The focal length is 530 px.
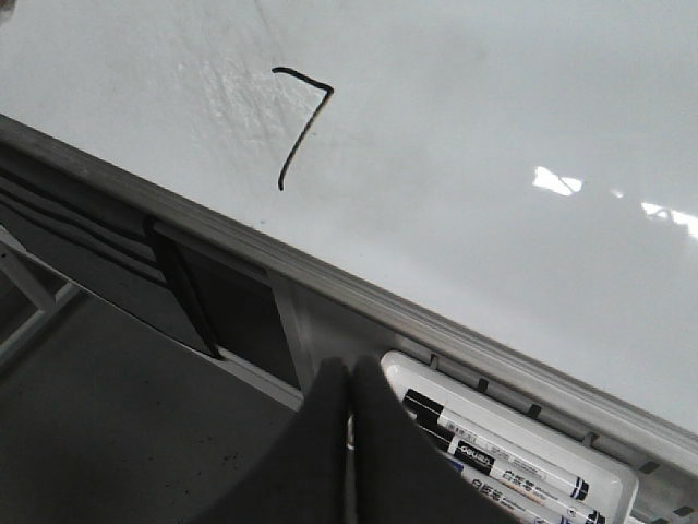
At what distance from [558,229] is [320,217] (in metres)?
0.131

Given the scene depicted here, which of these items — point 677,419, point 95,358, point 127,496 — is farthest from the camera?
point 95,358

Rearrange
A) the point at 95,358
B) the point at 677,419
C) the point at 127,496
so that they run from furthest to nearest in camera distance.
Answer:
1. the point at 95,358
2. the point at 127,496
3. the point at 677,419

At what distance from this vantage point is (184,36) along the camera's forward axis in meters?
0.334

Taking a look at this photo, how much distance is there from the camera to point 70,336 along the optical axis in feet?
4.066

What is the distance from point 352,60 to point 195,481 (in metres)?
0.966

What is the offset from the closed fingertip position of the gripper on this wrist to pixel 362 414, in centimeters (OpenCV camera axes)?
(0.1, -0.3, -2.3)

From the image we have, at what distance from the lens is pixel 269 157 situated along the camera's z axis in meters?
0.322

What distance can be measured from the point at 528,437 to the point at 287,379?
34.1cm

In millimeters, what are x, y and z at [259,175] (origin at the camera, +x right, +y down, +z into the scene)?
(-58, -46, 327)

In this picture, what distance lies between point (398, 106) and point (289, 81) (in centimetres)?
6.9

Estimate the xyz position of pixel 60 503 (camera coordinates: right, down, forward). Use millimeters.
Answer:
(-555, 479, 1019)

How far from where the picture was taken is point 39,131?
0.401 m

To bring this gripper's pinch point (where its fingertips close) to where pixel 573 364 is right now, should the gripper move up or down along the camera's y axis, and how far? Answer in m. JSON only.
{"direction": "down", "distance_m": 0.024}

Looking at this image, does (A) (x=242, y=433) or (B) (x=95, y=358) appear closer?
(A) (x=242, y=433)

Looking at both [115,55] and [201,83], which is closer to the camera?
[201,83]

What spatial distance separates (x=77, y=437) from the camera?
1.100m

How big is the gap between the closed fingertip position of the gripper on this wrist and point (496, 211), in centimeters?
17.7

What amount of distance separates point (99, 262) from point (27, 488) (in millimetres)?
674

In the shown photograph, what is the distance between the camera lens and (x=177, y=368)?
1176mm

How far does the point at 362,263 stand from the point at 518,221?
0.090m

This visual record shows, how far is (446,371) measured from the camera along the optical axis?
41.8 cm

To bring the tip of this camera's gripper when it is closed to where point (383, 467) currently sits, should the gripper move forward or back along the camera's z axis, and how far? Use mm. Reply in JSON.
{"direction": "back", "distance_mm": 41}

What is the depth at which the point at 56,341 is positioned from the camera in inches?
48.69

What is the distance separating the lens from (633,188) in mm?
244

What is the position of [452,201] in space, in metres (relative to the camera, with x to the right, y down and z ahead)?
(0.052, -0.026, 0.279)

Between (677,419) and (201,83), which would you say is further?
(201,83)
